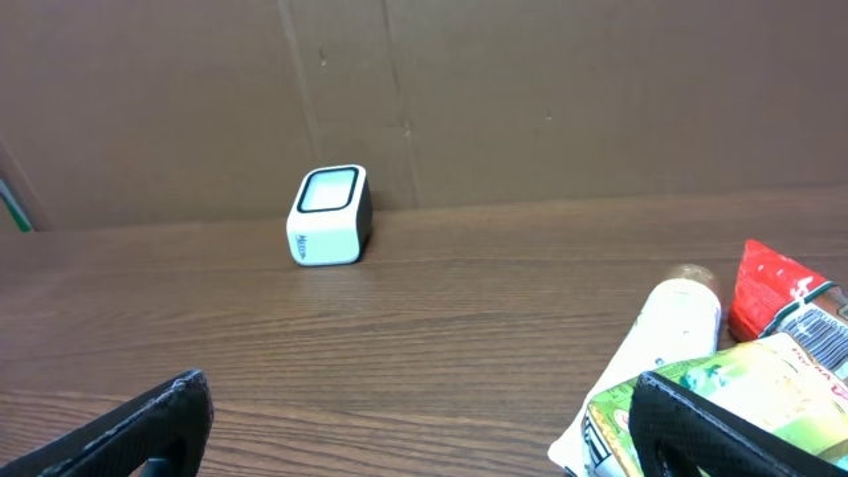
To line the gripper up with the barcode label at (814, 329), it needs to move 0.243 m right.
To be level with the barcode label at (814, 329), the gripper must still advance 0.146 m.
